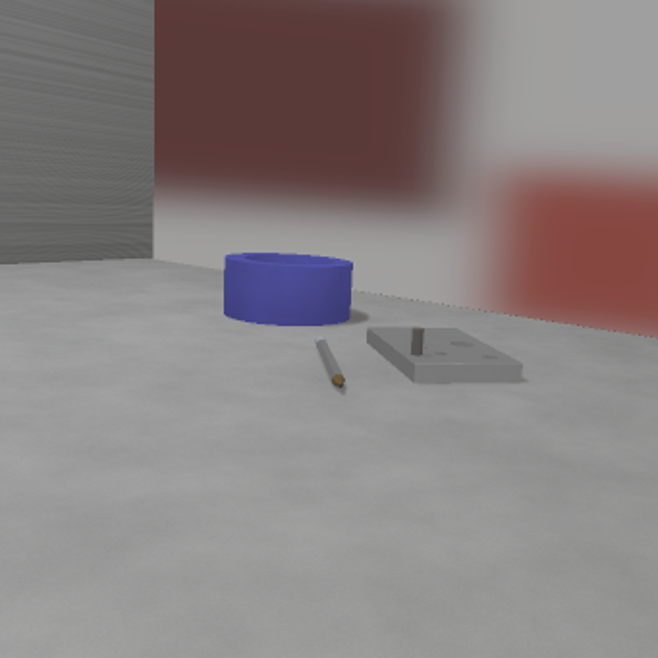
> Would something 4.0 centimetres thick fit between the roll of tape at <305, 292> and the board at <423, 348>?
yes
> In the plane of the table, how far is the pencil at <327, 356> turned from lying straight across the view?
84°
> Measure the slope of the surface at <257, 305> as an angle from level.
90°
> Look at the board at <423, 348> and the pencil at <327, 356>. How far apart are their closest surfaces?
3.4 centimetres
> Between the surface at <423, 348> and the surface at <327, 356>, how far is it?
6.7 centimetres
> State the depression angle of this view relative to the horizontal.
11°
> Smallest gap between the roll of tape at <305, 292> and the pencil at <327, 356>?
7.5 centimetres
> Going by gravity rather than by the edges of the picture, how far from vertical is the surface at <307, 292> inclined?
0°
